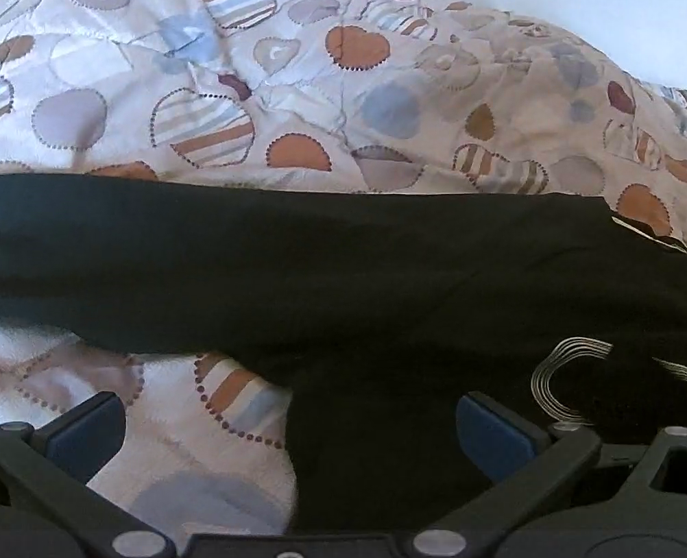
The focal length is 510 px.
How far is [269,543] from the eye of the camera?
0.197 ft

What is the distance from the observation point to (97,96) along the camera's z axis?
32.2 centimetres

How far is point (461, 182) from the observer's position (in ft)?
1.31

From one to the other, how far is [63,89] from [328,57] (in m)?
0.23

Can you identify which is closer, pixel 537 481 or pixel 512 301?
pixel 537 481

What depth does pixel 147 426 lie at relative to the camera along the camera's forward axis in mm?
212

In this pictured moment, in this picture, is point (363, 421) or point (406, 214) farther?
point (406, 214)

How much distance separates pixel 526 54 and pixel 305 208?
333 mm

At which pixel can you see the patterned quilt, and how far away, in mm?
[147, 40], 370 mm

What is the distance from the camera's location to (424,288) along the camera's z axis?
278mm

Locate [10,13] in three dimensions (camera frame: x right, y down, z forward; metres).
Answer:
(-0.284, -0.234, 0.333)

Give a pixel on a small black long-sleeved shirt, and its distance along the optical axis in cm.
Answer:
(353,280), 27.5 cm

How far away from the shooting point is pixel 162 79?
0.37m

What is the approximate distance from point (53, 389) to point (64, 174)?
14.1cm

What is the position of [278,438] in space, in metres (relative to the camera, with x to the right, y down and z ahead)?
(-0.028, 0.071, 0.219)

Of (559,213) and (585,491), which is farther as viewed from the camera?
(559,213)

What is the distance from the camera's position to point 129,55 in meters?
0.35

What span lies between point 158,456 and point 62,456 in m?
0.12

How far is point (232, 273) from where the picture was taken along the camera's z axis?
267 millimetres
